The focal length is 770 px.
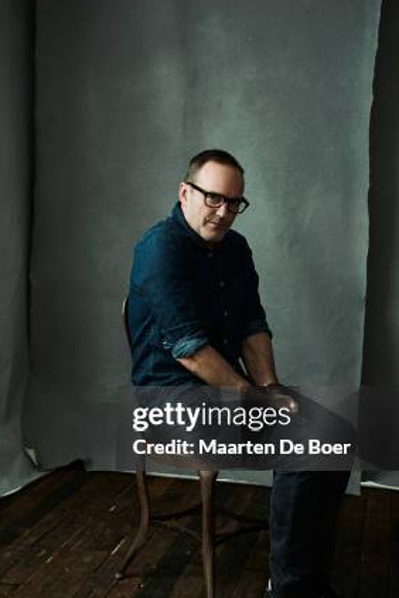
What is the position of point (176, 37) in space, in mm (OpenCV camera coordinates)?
(-102, -1144, 3350)

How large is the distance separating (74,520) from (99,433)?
67 centimetres

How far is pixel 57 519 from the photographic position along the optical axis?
2.94 metres

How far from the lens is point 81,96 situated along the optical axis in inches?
137

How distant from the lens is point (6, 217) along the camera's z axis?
339 centimetres

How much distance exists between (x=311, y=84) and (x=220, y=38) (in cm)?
45

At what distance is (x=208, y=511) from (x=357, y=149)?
1661 millimetres

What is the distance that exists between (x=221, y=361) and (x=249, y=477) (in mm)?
1421

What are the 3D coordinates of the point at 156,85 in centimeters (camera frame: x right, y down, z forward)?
(-19, -95, 340)

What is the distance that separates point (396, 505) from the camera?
3178 millimetres

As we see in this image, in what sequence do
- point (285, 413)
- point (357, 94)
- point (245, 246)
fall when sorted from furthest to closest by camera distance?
1. point (357, 94)
2. point (245, 246)
3. point (285, 413)

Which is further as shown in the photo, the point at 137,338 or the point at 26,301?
the point at 26,301

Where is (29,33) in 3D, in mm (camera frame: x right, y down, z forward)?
(-790, -1233, 3538)

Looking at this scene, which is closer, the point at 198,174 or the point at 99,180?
the point at 198,174

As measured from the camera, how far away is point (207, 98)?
3345mm

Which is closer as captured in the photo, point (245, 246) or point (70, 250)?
point (245, 246)

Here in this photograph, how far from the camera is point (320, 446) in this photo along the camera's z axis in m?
2.13

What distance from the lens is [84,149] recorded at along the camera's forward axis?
3.50 metres

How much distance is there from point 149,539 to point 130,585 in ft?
1.20

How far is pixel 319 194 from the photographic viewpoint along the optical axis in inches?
127

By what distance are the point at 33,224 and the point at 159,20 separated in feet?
3.56

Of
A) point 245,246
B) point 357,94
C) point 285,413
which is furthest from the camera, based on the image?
point 357,94

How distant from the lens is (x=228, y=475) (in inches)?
136
